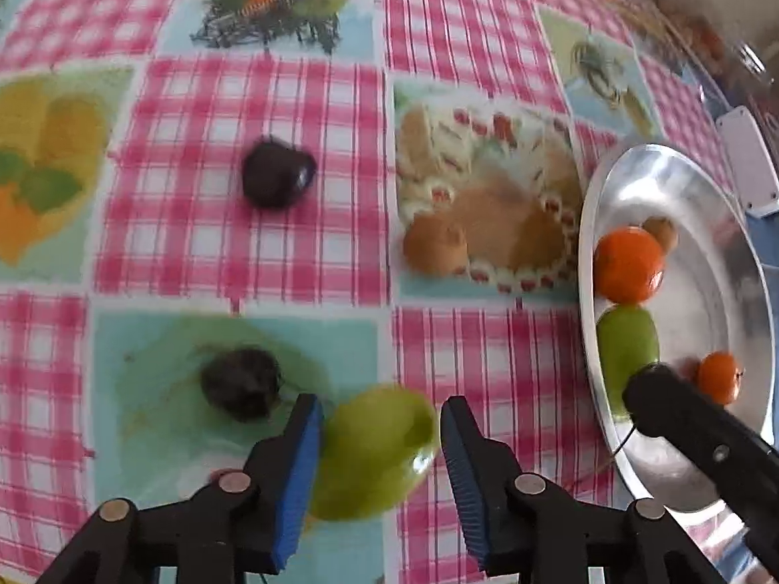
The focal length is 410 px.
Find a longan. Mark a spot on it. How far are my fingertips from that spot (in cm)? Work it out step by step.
Where the fingertips would meet: pixel (377, 404), depth: about 13.1 cm
Longan: pixel (433, 245), depth: about 15.2 cm
Forward = object depth - fingertip depth = 15.2 - 13.1 = 2.1 cm
Right of the fingertips: about 2.1 cm
Down from the fingertips: about -5.4 cm
Distance = sqrt(forward^2 + right^2 + down^2) = sqrt(2.1^2 + 2.1^2 + (-5.4)^2) = 6.2 cm
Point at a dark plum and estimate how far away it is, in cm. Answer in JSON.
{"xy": [241, 384], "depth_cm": 12.4}
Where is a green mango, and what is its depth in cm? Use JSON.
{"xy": [378, 452], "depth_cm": 12.3}
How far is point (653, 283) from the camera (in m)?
0.170
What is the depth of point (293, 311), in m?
0.155
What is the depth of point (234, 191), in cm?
15.8
